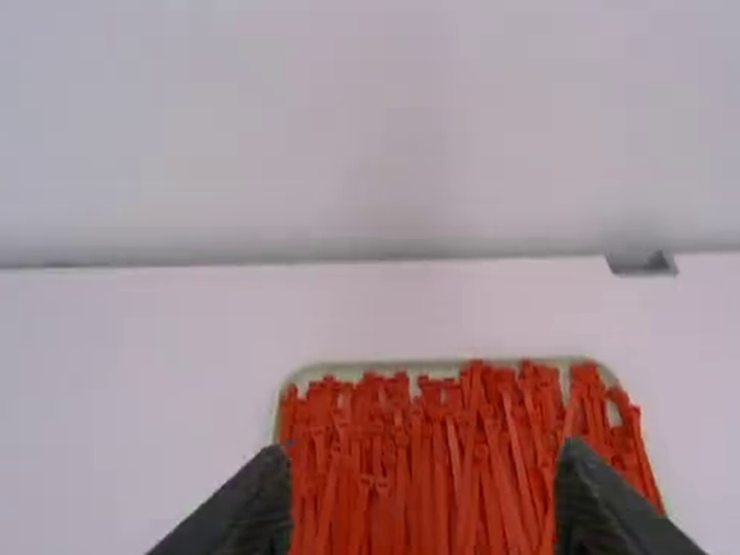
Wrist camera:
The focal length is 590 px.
In three-dimensional space, how far apart are the point at (85, 111) and the point at (87, 120)? approx. 0.8 centimeters
For my depth test, please say which of the point at (680, 112) and the point at (90, 522) is the farther object. the point at (680, 112)
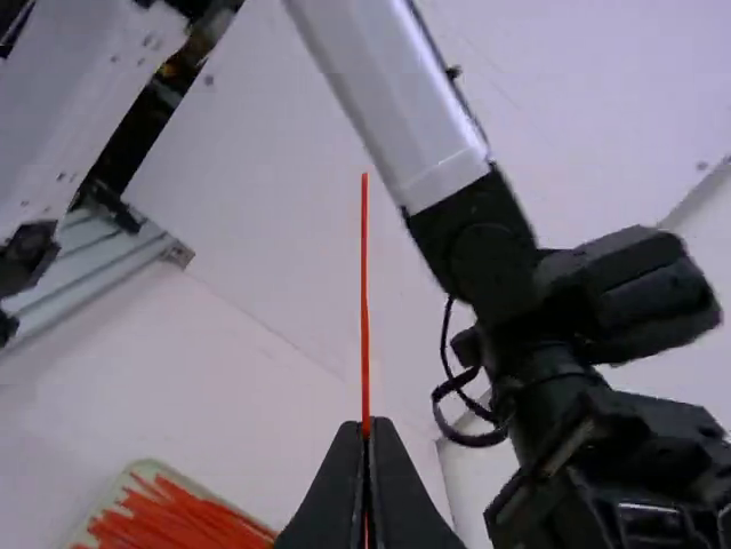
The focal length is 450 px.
In three-dimensional space, how far apart are the point at (259, 169) and the point at (123, 415)? approx. 43.9 centimeters
For my depth test, please say which of the point at (123, 415) and the point at (620, 357) is the farther object. the point at (123, 415)
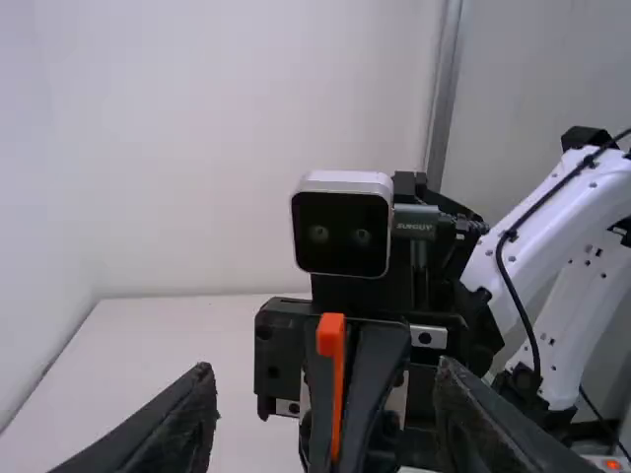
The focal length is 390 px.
In three-dimensional space, how far apart are the point at (352, 187) and the point at (78, 32)? approx. 79.9 centimeters
For my depth test, please say which of the point at (78, 32) and the point at (426, 51) is the farther object. the point at (426, 51)
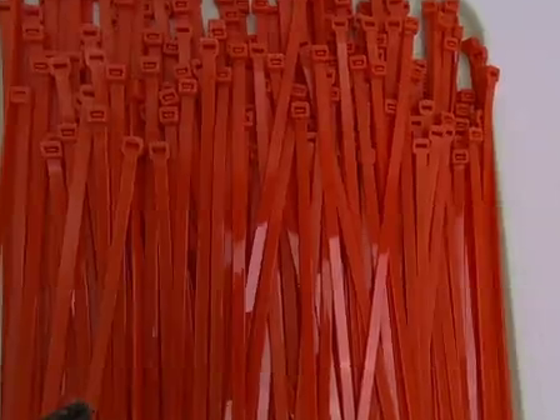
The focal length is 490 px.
In three-dimensional space, how far apart are the point at (454, 66) and the point at (400, 369)? approx. 17.8 centimeters
For my depth test, please say which of the point at (280, 374) and the point at (454, 66) is the farther object. the point at (454, 66)
